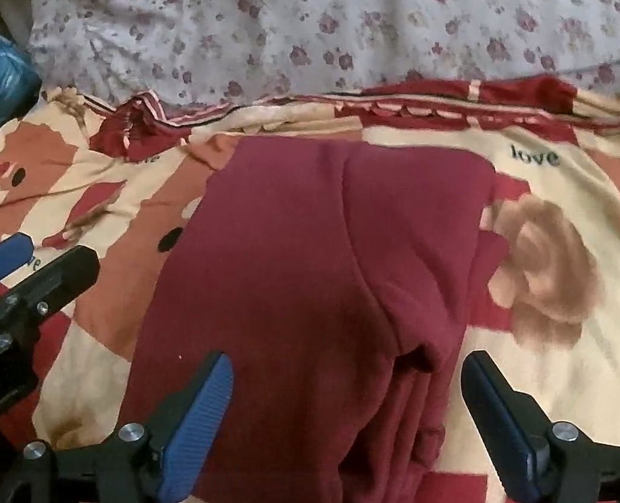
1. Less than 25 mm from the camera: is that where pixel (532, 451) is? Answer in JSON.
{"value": false}
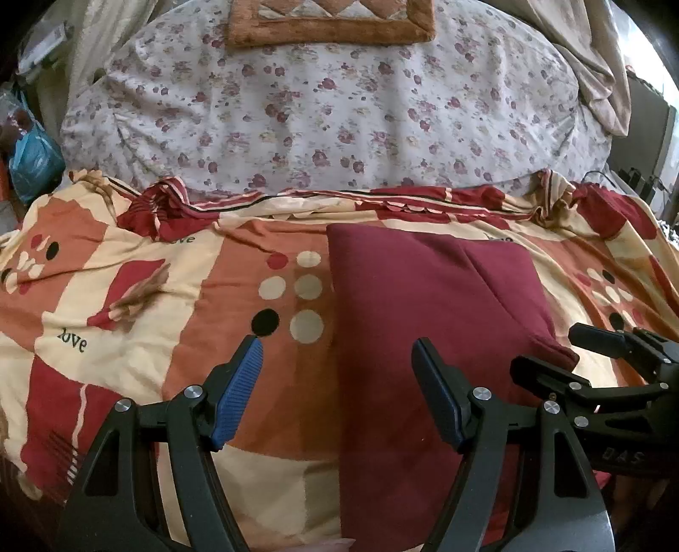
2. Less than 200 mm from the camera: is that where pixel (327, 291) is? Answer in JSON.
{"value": false}
